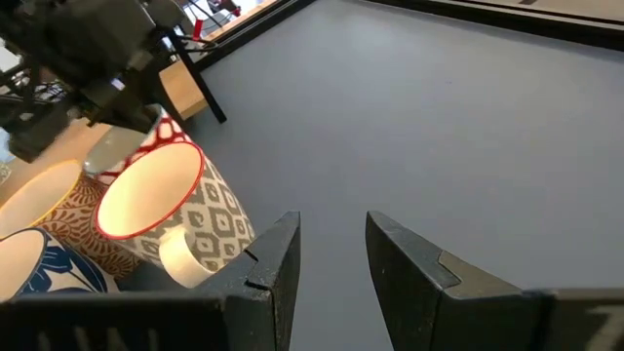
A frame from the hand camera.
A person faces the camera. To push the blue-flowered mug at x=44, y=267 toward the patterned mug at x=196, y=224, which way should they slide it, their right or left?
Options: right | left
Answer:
left
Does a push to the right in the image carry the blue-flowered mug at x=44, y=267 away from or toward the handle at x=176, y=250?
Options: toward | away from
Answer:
toward
